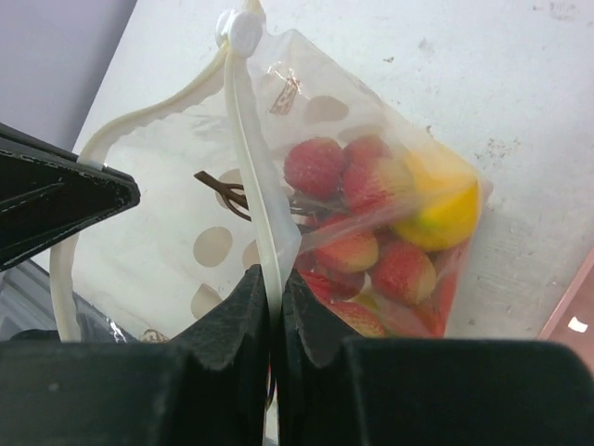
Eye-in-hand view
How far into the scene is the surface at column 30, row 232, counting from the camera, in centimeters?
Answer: 18.4
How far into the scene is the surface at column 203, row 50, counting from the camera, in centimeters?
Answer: 55.8
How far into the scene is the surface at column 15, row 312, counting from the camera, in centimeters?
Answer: 60.5
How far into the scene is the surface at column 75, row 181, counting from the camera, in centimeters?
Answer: 18.7
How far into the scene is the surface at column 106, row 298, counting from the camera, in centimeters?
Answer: 52.7
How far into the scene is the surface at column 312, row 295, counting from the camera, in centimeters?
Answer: 10.8
